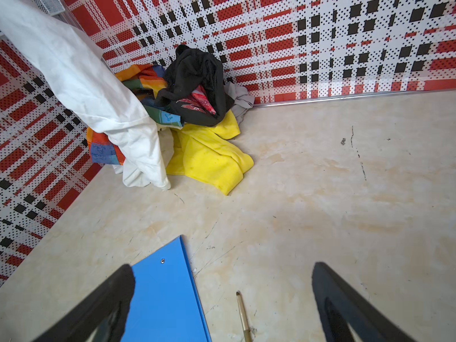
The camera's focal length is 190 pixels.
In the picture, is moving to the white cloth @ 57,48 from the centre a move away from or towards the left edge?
towards

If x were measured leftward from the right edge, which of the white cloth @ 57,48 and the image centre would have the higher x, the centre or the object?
the object

